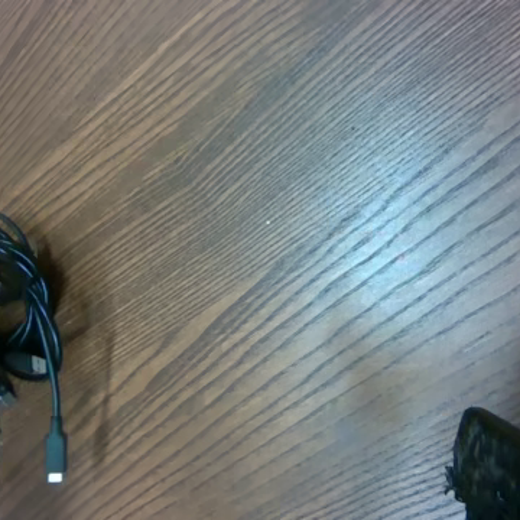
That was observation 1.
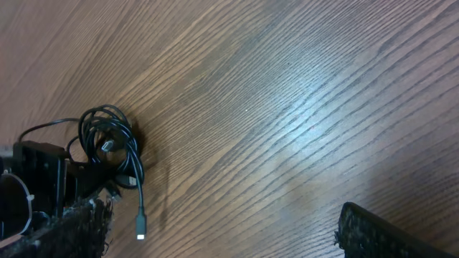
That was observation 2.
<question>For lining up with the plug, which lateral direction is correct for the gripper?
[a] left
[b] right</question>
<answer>[a] left</answer>
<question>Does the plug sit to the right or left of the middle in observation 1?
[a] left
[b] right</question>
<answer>[a] left</answer>
